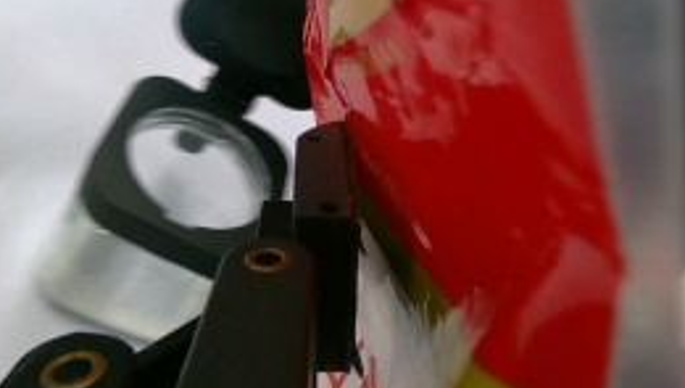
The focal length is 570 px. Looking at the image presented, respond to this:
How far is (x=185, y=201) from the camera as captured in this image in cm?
30.4

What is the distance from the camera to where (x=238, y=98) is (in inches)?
9.65

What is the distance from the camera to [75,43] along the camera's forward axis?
1.046 ft

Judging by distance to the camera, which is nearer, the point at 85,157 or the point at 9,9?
the point at 85,157

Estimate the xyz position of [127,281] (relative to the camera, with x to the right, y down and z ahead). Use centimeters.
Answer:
(-9.8, 4.0, 25.9)

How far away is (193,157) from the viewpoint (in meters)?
0.324

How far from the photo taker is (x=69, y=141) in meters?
0.281

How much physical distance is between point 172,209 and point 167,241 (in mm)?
108

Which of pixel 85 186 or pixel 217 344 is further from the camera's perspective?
pixel 85 186

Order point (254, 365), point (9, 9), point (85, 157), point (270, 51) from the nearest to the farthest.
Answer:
point (254, 365)
point (270, 51)
point (85, 157)
point (9, 9)

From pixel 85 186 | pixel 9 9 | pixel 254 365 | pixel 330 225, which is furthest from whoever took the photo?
pixel 9 9

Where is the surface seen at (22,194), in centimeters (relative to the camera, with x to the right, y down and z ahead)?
(-14.5, 0.0, 25.1)

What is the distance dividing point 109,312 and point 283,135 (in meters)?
0.181

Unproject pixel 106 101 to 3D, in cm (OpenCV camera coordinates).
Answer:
(-13.2, -5.1, 30.9)

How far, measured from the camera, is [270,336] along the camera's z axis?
0.061 m

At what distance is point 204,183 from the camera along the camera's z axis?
318 millimetres

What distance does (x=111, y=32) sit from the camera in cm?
34.0

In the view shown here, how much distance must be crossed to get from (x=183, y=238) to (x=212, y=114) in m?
0.064

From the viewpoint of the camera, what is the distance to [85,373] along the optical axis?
0.202 feet

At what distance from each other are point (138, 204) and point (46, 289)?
3.11 inches

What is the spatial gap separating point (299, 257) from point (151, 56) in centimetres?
31.3
